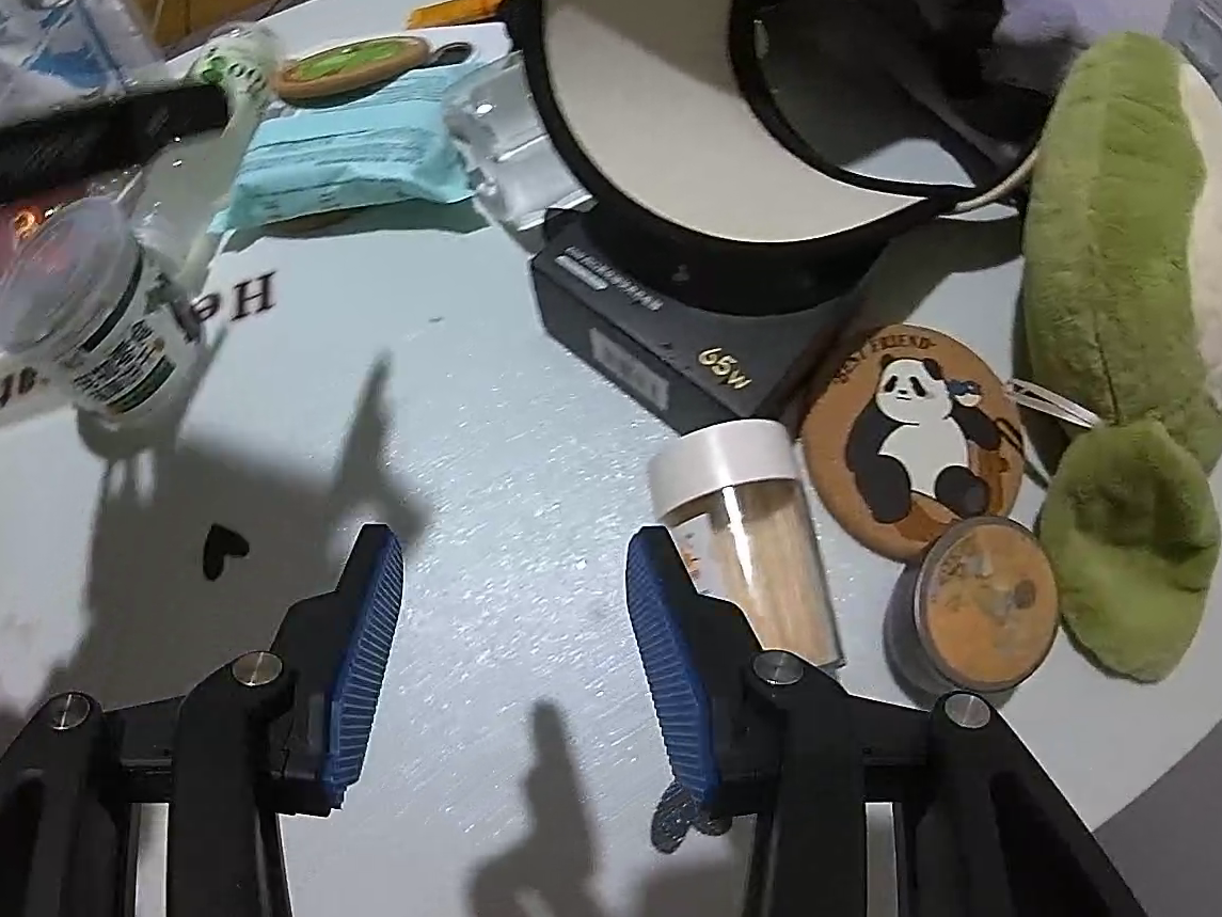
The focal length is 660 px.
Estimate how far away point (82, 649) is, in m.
0.234
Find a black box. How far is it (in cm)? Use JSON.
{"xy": [697, 367], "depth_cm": 20.6}
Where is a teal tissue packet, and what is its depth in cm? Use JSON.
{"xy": [370, 151], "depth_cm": 30.1}
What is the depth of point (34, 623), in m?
0.244
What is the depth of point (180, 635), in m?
0.232
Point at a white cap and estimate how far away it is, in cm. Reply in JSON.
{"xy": [750, 449], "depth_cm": 18.5}
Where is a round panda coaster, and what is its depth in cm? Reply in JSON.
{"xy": [916, 444], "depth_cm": 21.0}
